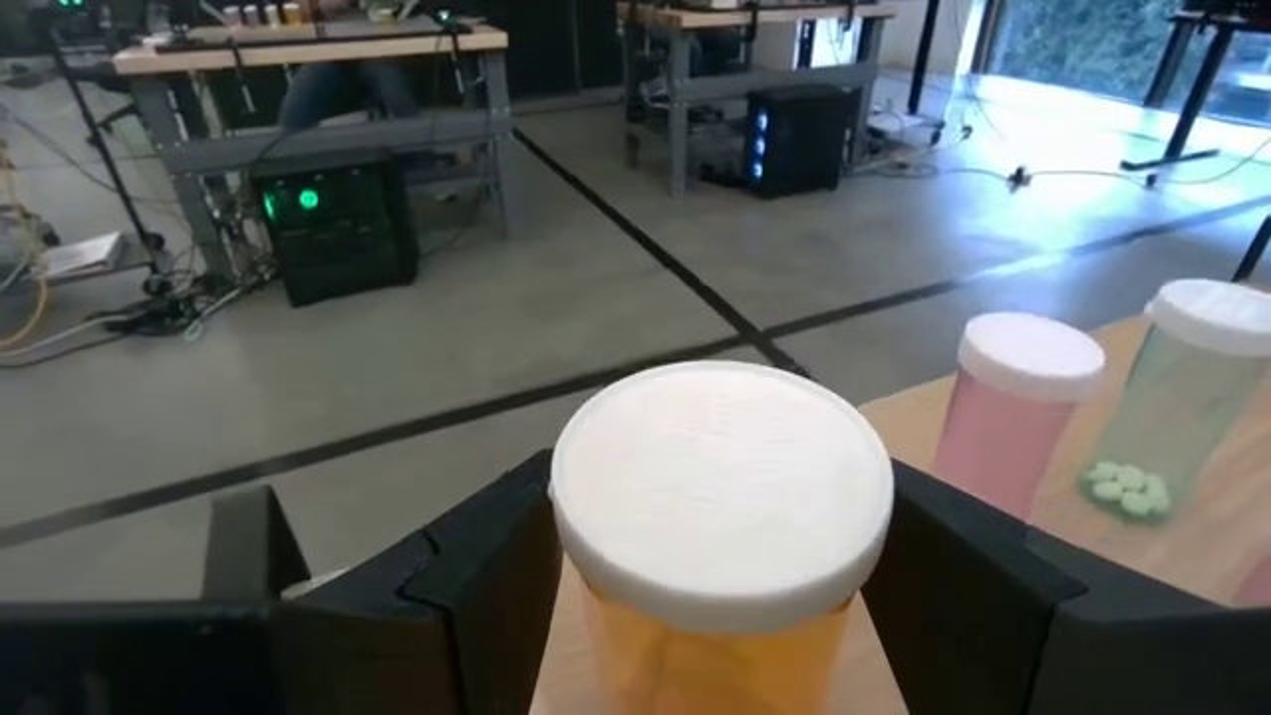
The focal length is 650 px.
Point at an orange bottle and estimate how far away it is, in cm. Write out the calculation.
Pixel: (715, 499)
Edges: (561, 537), (884, 537)
Size in pixels = 884 - 561 = 323 px
True size ≈ 4.0 cm
Depth = focal length * true size / size in pixels = 650 * 4.0 / 323 = 8.0 cm
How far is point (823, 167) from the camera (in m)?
3.104
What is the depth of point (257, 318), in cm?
221.2
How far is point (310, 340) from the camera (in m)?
2.088
